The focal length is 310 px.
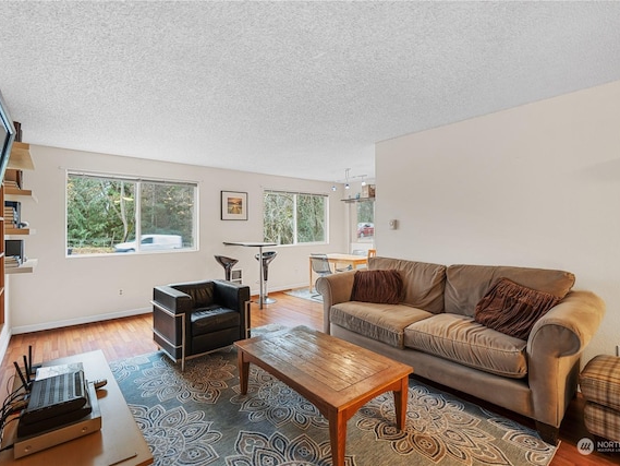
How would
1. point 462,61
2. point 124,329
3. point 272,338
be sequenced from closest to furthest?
point 462,61
point 272,338
point 124,329

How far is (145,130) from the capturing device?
3.29m

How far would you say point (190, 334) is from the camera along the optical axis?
2.83 meters

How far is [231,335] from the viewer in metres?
3.07

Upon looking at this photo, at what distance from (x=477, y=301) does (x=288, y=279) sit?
162 inches

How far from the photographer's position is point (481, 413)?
7.00ft

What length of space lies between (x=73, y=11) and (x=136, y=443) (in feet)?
6.62

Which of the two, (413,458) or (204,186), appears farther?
(204,186)

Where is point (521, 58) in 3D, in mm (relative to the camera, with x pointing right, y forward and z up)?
(1348, 1974, 1111)

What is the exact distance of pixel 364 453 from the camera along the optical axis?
5.77 feet

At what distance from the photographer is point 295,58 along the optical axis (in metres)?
1.95

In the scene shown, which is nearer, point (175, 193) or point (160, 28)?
point (160, 28)

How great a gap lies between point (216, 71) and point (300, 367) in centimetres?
203

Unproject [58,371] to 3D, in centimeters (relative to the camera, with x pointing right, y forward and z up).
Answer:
(-136, 167, -75)

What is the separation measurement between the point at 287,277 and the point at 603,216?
4907 mm

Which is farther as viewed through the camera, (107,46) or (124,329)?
(124,329)

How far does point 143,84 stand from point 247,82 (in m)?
0.78

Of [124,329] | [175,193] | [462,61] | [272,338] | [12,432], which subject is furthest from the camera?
[175,193]

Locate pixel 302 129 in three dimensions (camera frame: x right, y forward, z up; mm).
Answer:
(-82, 3361, 1125)

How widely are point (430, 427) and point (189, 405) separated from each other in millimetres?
1664

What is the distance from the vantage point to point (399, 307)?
3.04 meters

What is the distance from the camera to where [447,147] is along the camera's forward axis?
332 cm

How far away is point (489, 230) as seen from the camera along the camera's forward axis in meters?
3.02
